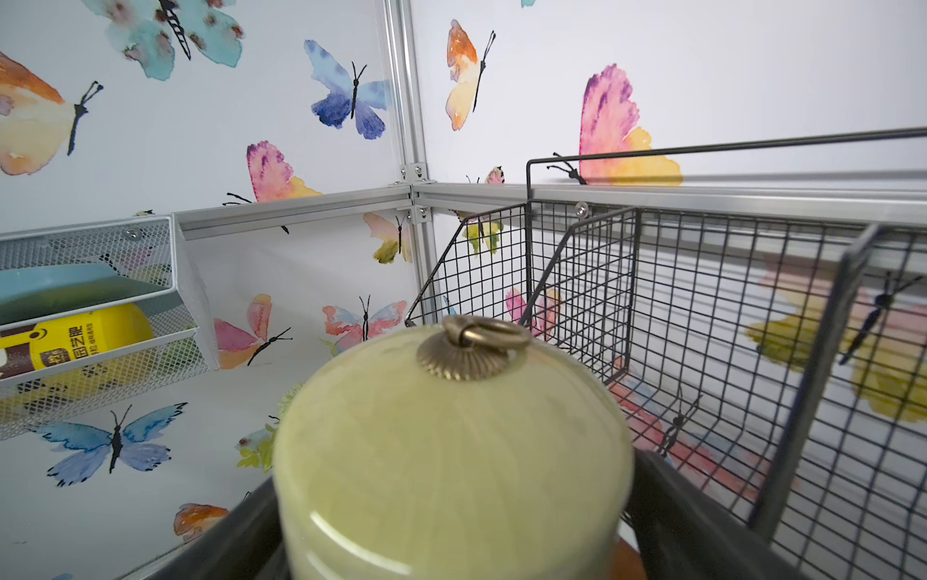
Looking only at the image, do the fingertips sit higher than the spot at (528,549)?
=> Yes.
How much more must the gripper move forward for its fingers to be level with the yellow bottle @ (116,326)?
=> 0.170m.
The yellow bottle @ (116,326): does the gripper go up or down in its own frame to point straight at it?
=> Down.
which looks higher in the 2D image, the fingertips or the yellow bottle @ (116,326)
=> The yellow bottle @ (116,326).
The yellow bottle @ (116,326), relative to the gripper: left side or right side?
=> Left.
